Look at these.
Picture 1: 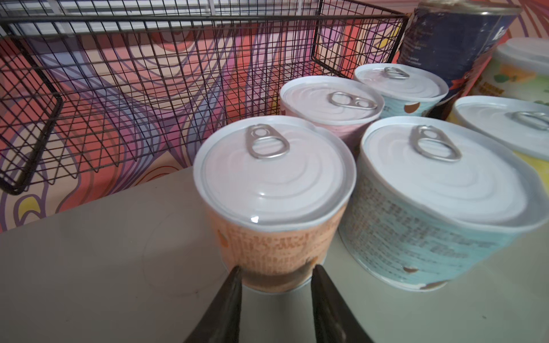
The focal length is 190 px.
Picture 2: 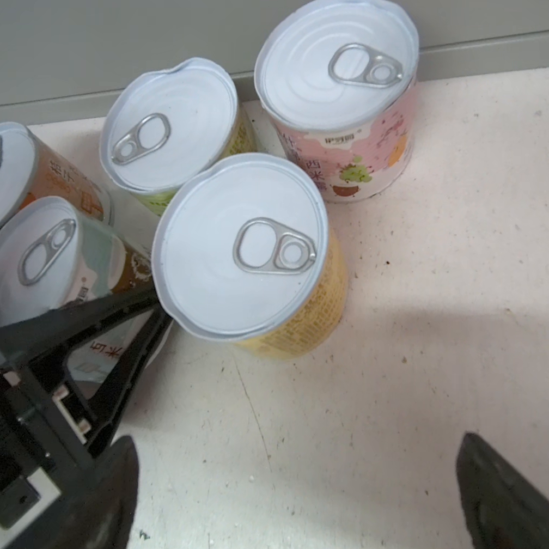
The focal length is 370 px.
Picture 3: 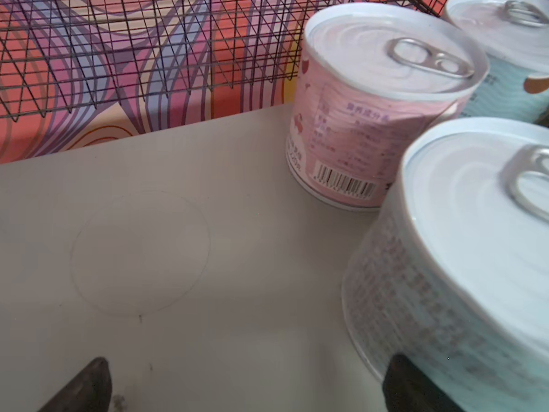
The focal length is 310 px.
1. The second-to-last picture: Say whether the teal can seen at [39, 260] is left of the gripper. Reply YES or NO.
YES.
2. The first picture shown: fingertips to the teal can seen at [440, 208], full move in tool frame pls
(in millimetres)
Right 65 millimetres, up 41 millimetres and back 1 millimetre.
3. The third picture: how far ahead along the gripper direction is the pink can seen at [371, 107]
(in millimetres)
About 57 millimetres.
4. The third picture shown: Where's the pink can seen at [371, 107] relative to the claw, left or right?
Right.
